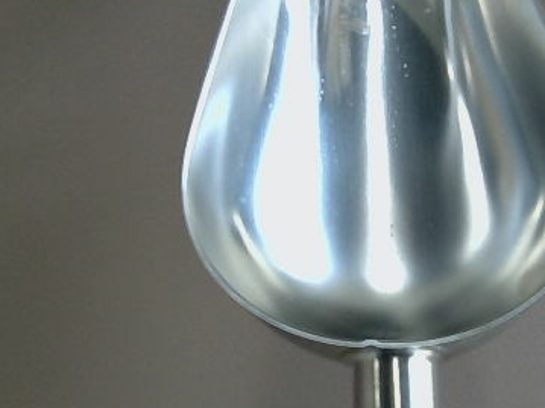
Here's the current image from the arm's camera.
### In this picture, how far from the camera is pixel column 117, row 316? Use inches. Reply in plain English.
From where the picture was taken, pixel column 117, row 316 is about 12.2 inches away.

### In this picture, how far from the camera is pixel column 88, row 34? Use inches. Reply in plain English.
From where the picture was taken, pixel column 88, row 34 is about 13.1 inches away.

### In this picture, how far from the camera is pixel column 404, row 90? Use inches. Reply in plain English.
From where the picture was taken, pixel column 404, row 90 is about 6.7 inches away.

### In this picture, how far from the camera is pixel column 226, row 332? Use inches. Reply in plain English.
From where the picture was taken, pixel column 226, row 332 is about 11.9 inches away.

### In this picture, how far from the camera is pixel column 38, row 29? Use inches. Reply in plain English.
From where the picture was taken, pixel column 38, row 29 is about 13.3 inches away.

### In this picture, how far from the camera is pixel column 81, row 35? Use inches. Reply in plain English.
From where the picture was taken, pixel column 81, row 35 is about 13.1 inches away.

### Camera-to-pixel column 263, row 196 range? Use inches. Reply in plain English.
The distance between the lens and pixel column 263, row 196 is 6.2 inches.

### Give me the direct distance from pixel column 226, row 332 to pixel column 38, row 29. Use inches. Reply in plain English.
A string stretched from pixel column 226, row 332 to pixel column 38, row 29 would measure 6.4 inches.

